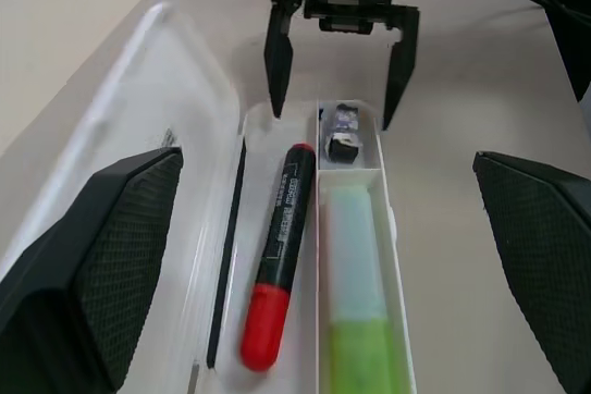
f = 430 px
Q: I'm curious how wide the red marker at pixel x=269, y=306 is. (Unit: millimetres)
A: Around 16 millimetres, I'd say.
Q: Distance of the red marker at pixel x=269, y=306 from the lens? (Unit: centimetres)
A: The camera is 19.4 centimetres from the red marker at pixel x=269, y=306.
